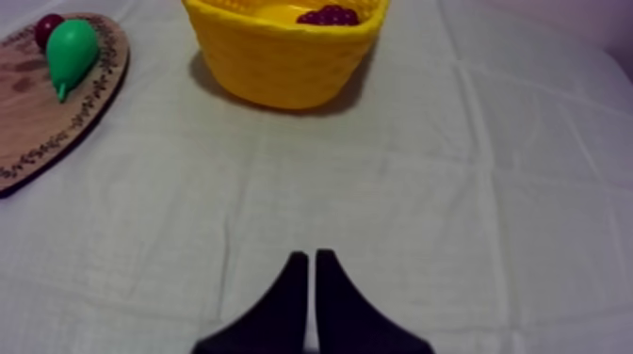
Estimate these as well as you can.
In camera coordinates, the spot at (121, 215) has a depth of 261 millimeters.
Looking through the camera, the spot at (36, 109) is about 303 millimeters away.
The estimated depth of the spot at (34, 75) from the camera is 330 millimeters.
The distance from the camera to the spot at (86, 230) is 247 millimeters.
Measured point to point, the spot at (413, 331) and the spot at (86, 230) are 265 millimeters apart.
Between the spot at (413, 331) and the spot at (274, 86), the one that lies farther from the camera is the spot at (274, 86).
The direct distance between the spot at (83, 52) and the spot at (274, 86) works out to 219 millimeters.
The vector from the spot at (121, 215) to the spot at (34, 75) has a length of 257 millimeters.
